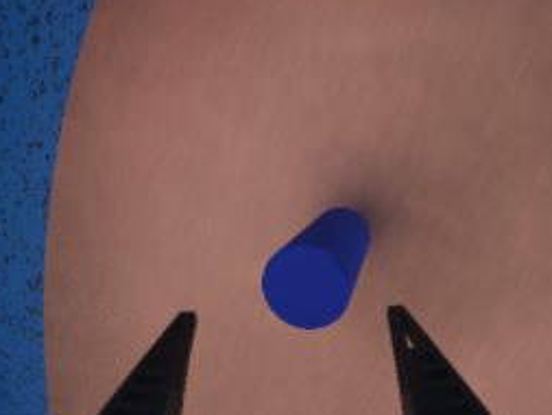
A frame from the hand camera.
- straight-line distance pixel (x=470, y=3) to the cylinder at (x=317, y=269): 0.161 m
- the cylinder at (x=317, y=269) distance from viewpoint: 0.134 m
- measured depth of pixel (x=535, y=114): 0.173 m
